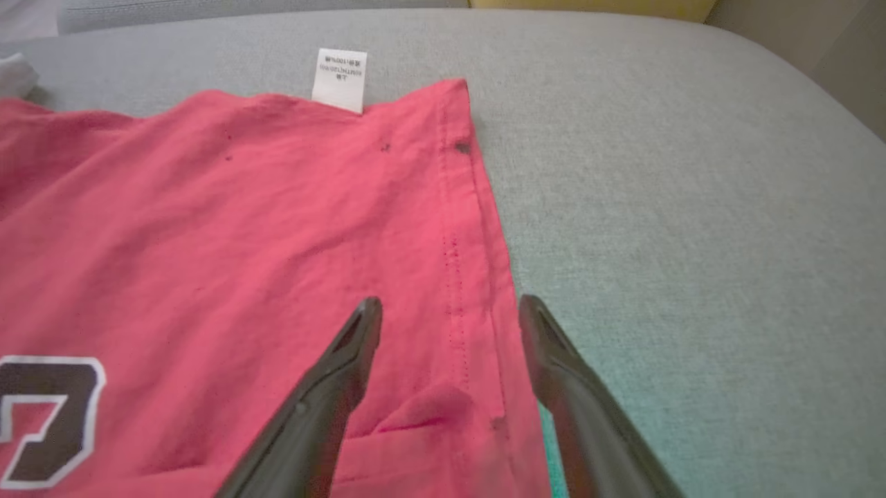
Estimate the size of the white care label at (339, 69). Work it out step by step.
Real size ~ 3.1 cm
Edge pixels: (336, 106), (342, 50)
Size in pixels = sqrt((342 - 336)**2 + (106 - 50)**2) = 56 px
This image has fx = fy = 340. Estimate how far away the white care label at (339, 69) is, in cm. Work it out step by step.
Depth = focal length * real size / size in pixels = 340 * 3.1 / 56 = 18.8 cm
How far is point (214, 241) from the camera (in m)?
0.152
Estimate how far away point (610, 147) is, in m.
0.189
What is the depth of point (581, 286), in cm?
14.6
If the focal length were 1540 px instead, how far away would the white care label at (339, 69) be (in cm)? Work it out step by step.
Depth = focal length * real size / size in pixels = 1540 * 3.1 / 56 = 85.2 cm
